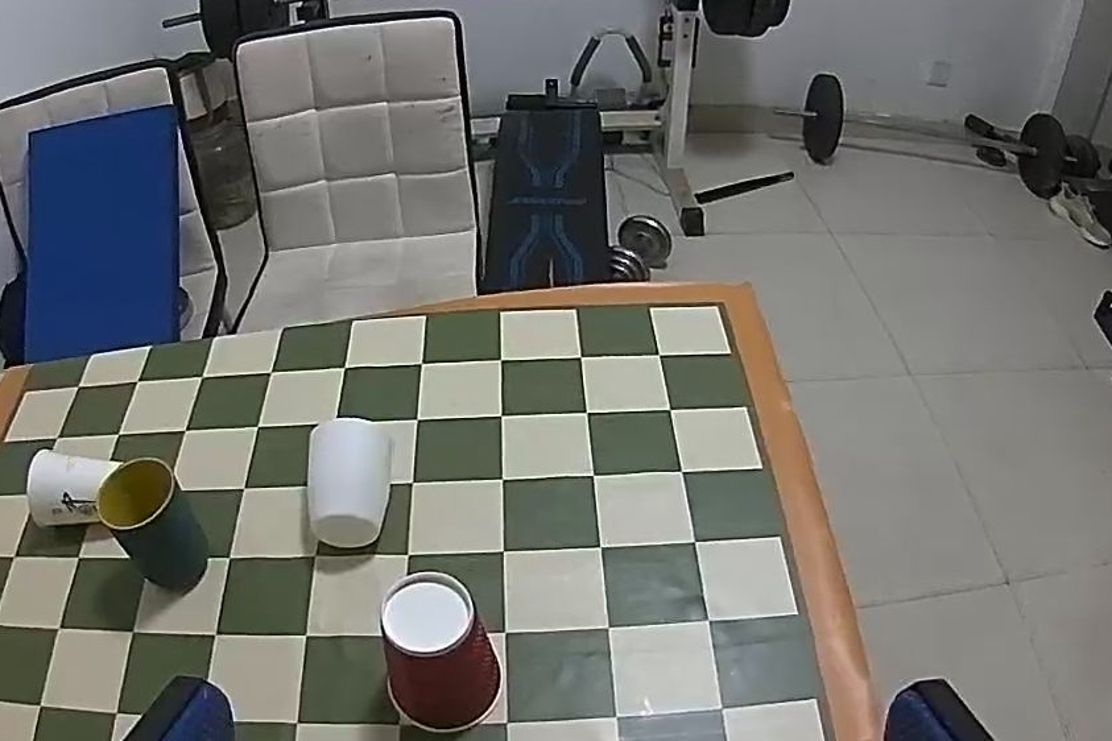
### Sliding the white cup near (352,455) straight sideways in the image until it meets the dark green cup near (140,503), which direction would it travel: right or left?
Left

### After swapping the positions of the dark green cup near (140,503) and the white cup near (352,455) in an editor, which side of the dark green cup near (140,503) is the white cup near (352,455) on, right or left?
Left

